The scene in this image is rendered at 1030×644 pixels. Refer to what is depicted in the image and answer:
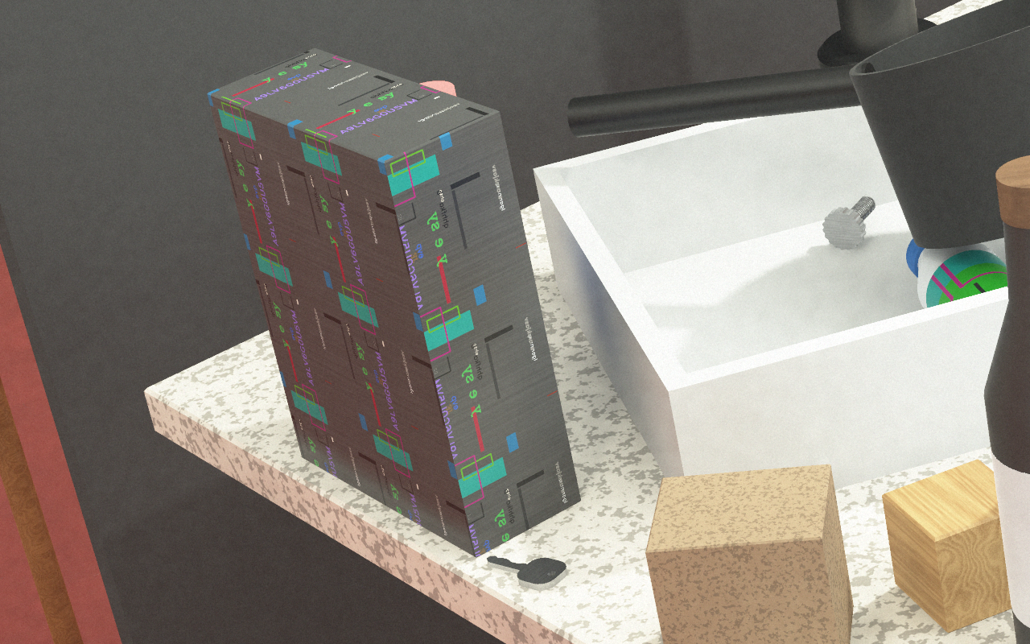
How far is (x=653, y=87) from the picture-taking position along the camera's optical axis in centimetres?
183.6

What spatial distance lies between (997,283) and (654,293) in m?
0.236

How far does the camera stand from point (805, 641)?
113.1 cm

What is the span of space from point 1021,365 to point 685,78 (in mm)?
846

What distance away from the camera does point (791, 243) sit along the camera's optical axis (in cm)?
153.1

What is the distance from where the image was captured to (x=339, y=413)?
135.4 centimetres

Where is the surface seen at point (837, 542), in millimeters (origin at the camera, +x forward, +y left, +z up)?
(1156, -139, -95)

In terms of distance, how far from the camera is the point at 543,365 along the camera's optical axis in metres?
1.284

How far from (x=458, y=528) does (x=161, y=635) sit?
478 millimetres

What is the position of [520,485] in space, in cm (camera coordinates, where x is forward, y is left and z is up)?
(129.5, -0.3, -7.9)

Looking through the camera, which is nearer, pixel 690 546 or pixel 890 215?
pixel 690 546

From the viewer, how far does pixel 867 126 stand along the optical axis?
1.533 m

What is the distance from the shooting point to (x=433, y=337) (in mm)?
1242

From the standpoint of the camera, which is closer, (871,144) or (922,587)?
(922,587)

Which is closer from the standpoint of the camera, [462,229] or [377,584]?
[462,229]

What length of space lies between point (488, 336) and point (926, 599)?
0.790ft

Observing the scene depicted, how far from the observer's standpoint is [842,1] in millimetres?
1674

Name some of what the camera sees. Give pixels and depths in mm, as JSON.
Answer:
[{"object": "key", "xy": [533, 571], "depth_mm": 1264}, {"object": "block", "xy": [949, 545], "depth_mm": 1141}]
